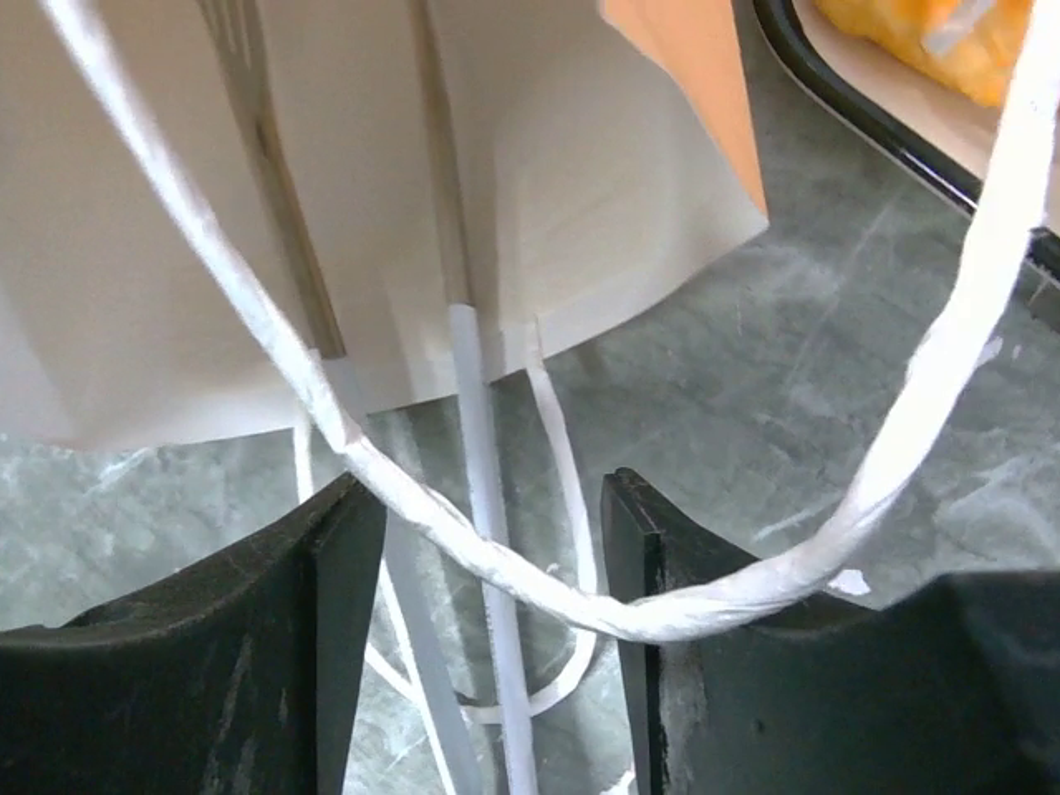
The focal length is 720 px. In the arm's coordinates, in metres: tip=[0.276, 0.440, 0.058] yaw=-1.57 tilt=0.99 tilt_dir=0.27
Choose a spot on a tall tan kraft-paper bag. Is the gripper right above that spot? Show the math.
Tall tan kraft-paper bag: at (17, 305)
Where the gripper would land: (567, 473)
Error right in the image ≈ -0.114 m
Error up in the image ≈ 0.041 m
Image right, in the arm's axes = (cos(yaw), sin(yaw)) = (cos(-1.57), sin(-1.57)) = (0.001, -1.000)
Image up, in the arm's axes = (-sin(yaw), cos(yaw)) = (1.000, 0.001)
Move = error right × image right + error up × image up = -0.114 × (0.001, -1.000) + 0.041 × (1.000, 0.001) = (0.041, 0.114) m
Goal = tip + move = (0.276, 0.440) + (0.041, 0.114) = (0.317, 0.554) m
Length of the move = √(0.041² + 0.114²) = 0.121 m
Lined up (within 0.02 m)? 0.121 ≥ 0.02, so no
